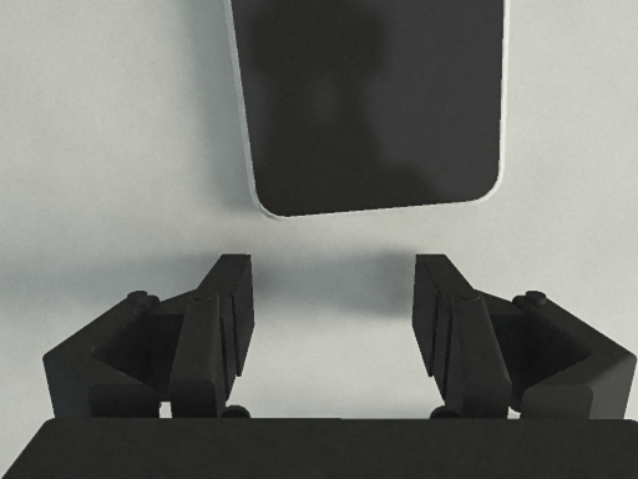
From the viewpoint of this photo, the surface at (x=391, y=306) is 16.0 cm away.
With the surface at (x=403, y=71) set to zero depth, the surface at (x=354, y=227) sits at 2.3 cm.
In this image, the depth of the surface at (x=580, y=180) is roughly 14.7 cm.
The surface at (x=527, y=129) lies at roughly 14.2 cm from the camera.
Looking through the camera, the surface at (x=582, y=121) is about 14.1 cm away.
The distance from the surface at (x=580, y=180) to the surface at (x=403, y=71) is 6.1 cm.
